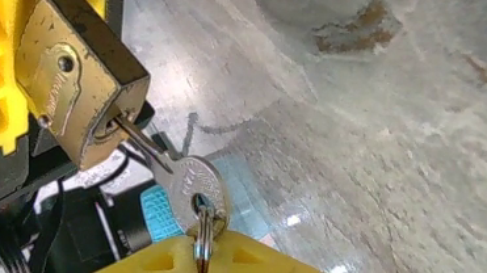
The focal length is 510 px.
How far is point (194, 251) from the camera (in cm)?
8.3
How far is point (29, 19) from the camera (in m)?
0.105
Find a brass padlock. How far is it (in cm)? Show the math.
Pixel: (78, 84)
Edges: (29, 16), (126, 138)
Apparent size = √((126 - 29)² + (138 - 16)²) = 156 px
Real size ≈ 3.2 cm
Depth = focal length · real size / apparent size = 510 · 3.2 / 156 = 10.5 cm
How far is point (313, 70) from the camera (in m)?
0.089
